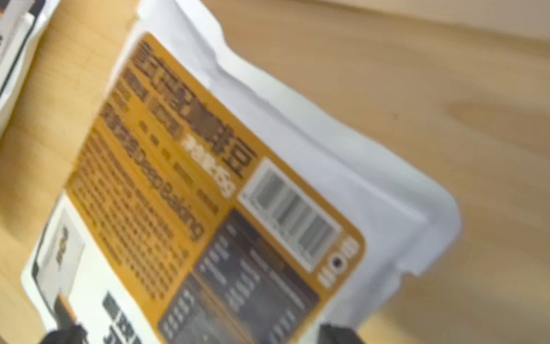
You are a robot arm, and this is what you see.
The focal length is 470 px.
Comparing pixel (115, 171) and pixel (491, 275), the smaller distance from the camera belongs to pixel (491, 275).
Measured in 3D, the distance from pixel (1, 184) to pixel (51, 91) is 4 centimeters.
From the viewpoint of this photo, pixel (62, 269) is 14 centimeters away.
Judging by eye, pixel (51, 91) is 16 centimeters from the camera.
Pixel (531, 256) lies at roughly 11 centimeters from the camera.
Pixel (1, 184) appears at a camera distance of 18 centimeters.
A string stretched from pixel (115, 171) to pixel (531, 256) would measure 10 centimeters.
